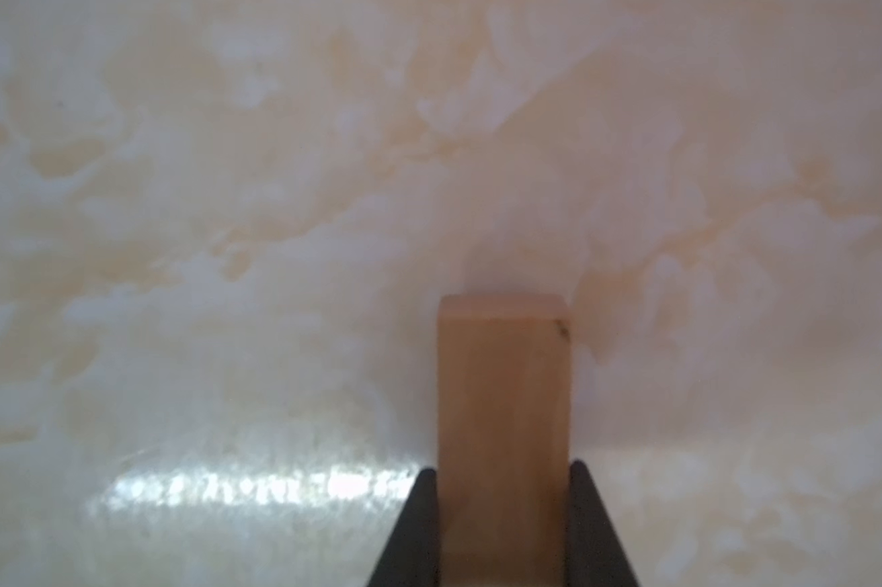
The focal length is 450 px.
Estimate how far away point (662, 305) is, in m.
0.100
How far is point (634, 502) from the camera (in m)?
0.109
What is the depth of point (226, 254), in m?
0.092
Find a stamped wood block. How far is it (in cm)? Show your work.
Position in the image: (503, 333)
Opposite edges: (438, 441), (568, 441)
Apparent size = 568 - 438 = 130 px
True size: about 2.3 cm
Distance = focal length * true size / apparent size = 450 * 2.3 / 130 = 8.0 cm
